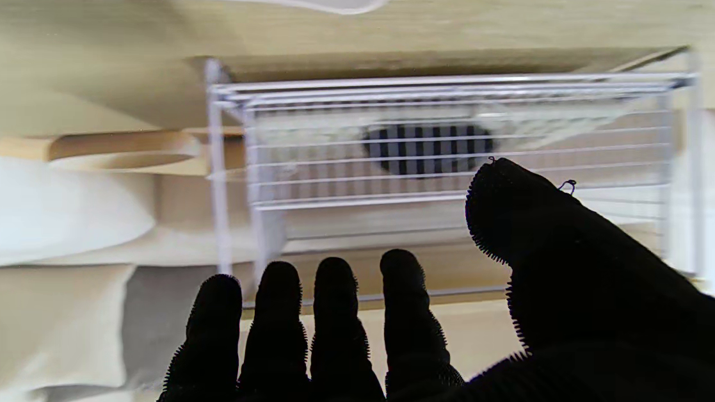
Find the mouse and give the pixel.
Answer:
(429,148)

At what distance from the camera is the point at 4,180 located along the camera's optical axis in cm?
48.5

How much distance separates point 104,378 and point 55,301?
0.131 m

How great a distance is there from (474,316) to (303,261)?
0.815 feet

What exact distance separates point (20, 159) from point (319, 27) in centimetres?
54.4

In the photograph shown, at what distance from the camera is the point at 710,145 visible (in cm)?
54.2

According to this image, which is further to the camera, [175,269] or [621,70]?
[175,269]

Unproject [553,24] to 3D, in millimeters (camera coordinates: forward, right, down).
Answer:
(210, 120, -108)

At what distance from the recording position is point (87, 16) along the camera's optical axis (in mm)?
166

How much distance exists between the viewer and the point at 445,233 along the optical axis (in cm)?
50.0

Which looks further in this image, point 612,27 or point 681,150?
point 681,150

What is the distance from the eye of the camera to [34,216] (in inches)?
19.39

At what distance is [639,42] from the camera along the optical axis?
9.78 inches

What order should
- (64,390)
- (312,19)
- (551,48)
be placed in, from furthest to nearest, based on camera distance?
(64,390)
(551,48)
(312,19)

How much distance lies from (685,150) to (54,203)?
942 mm

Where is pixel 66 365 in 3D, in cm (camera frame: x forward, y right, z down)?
(49.7, -41.3, 23.5)

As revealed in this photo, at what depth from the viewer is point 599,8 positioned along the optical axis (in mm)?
191

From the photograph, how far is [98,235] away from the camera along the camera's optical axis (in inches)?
19.99
